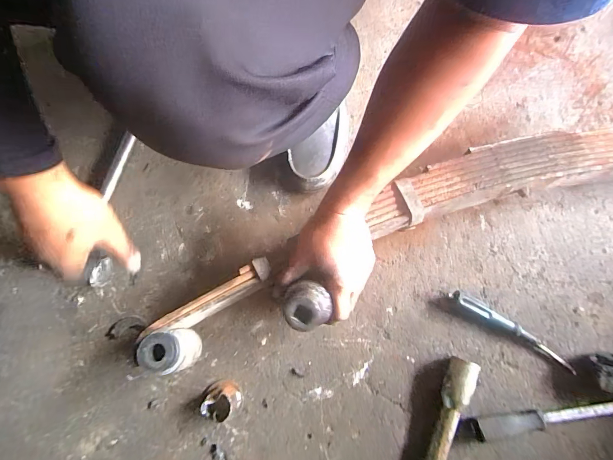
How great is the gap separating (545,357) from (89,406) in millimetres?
678

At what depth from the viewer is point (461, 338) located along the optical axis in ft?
1.66

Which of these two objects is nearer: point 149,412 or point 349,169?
point 349,169

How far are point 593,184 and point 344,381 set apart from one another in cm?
52.1

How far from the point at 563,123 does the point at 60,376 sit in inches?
35.91

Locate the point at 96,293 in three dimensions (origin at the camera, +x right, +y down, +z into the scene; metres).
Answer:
(-0.331, 0.100, 0.537)

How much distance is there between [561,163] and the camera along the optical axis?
49.4 cm

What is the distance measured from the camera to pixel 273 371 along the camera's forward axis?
0.50m

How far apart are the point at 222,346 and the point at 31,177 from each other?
1.063 feet

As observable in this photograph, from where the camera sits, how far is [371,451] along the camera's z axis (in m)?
0.47

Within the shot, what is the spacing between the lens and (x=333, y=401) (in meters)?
0.49

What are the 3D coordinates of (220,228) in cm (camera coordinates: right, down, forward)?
(-14.2, -0.3, 55.7)

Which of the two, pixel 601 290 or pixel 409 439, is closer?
pixel 409 439

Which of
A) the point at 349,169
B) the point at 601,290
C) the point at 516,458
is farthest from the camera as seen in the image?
the point at 601,290

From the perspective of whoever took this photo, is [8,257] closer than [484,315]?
No

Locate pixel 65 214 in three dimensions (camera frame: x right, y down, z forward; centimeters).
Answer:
(-24.8, -1.6, 35.0)

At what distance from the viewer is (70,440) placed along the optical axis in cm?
49.5

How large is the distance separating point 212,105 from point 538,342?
561 mm

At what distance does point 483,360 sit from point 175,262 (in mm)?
497

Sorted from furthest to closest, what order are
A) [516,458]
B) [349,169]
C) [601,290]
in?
[601,290], [516,458], [349,169]

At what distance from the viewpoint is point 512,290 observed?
0.52 metres

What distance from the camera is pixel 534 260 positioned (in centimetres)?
52.9

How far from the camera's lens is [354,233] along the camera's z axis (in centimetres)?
43.6
